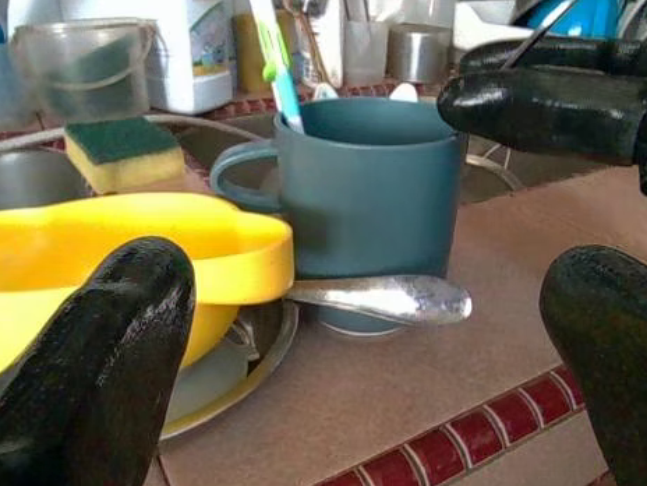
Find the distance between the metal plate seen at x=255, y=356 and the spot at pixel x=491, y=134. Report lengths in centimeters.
12.3

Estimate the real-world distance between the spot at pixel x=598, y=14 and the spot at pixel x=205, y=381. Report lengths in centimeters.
68.3

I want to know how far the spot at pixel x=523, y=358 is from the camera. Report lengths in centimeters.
24.9

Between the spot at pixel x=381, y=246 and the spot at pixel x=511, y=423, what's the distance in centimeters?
8.6

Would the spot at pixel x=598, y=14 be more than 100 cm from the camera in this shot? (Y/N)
N.

